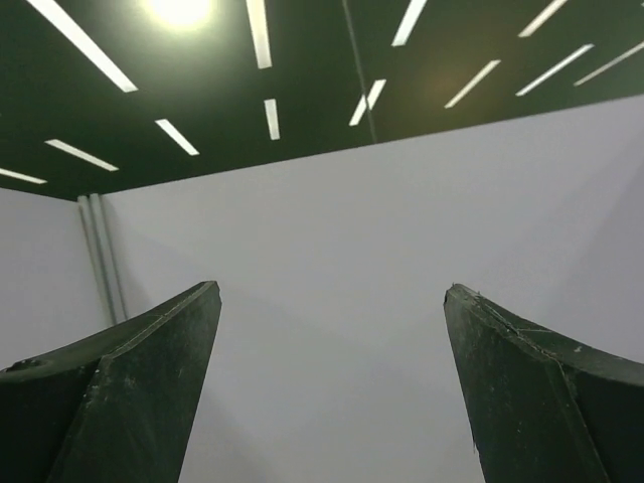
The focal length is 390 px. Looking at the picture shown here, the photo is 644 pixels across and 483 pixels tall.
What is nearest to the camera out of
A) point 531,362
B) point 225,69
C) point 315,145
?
point 531,362

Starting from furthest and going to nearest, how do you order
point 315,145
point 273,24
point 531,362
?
point 315,145 → point 273,24 → point 531,362

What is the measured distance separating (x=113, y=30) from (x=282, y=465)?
207.7 centimetres

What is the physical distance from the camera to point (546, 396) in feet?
0.25

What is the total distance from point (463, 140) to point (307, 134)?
2.10 meters

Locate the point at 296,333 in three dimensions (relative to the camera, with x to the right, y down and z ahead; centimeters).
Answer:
(-5.9, 17.6, 75.6)

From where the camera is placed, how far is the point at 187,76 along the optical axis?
7.612 feet

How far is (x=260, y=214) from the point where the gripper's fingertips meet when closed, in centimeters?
61.9

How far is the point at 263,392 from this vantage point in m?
0.75

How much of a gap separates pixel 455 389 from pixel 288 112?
228.6 cm

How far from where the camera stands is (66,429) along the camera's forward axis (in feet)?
0.21

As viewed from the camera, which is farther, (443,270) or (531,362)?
(443,270)

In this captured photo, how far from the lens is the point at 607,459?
0.204 ft

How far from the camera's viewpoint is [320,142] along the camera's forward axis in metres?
2.79

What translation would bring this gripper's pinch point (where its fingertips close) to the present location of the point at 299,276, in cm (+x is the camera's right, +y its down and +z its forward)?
(-5.4, 4.6, 60.8)

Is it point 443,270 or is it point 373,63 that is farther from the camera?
point 373,63

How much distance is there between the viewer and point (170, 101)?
2498mm

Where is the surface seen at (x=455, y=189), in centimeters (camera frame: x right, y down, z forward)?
(25.6, -10.5, 78.3)

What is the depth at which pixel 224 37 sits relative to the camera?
207.9 centimetres

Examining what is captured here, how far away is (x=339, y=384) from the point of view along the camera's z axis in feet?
2.50

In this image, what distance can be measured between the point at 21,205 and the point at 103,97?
83.77 inches

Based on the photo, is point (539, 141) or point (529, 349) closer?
point (529, 349)

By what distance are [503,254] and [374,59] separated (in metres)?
1.92

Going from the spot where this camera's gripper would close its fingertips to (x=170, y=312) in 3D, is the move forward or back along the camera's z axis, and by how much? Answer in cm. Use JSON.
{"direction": "back", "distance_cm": 4.2}

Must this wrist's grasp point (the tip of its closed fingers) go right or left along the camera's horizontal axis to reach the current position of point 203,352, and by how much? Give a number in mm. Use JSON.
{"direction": "left", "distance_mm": 43}

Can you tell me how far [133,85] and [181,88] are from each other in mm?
270

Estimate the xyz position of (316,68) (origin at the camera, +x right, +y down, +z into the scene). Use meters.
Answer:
(-0.066, -1.073, 2.428)
